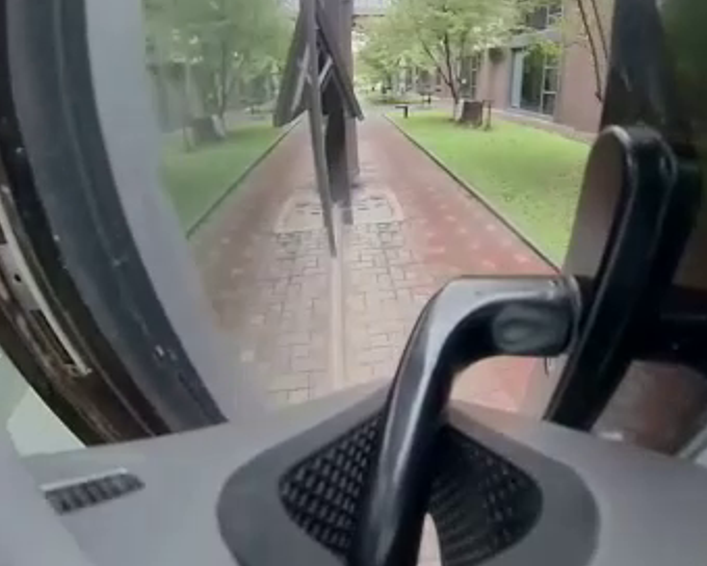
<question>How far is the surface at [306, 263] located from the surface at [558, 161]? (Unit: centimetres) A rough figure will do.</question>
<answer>418cm.</answer>
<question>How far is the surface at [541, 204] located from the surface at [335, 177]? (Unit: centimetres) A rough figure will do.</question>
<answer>212cm.</answer>
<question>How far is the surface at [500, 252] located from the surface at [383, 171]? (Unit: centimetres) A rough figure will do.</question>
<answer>254cm.</answer>
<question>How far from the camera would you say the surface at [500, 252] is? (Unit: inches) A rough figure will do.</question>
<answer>87in.</answer>
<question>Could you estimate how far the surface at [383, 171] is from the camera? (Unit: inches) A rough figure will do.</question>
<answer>166in.</answer>
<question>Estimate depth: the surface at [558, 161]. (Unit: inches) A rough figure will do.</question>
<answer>154in.</answer>
